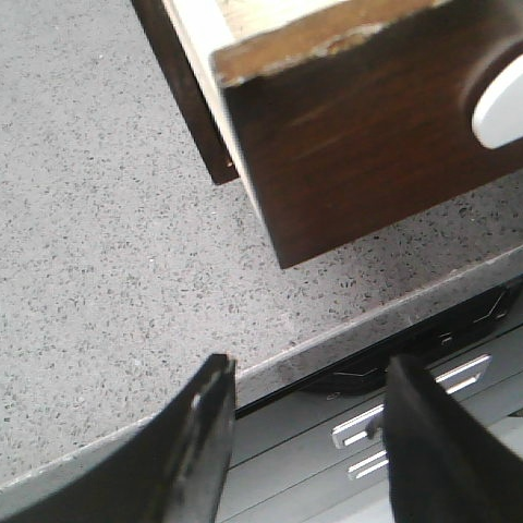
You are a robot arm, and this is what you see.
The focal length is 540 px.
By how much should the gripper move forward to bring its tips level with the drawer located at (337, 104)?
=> The drawer located at (337, 104) is 1.2 centimeters ahead.
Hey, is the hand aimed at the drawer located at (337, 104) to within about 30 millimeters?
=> no
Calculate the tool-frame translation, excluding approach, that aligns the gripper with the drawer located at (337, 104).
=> Move the gripper 0.6 centimeters to the right and 6.0 centimeters up.
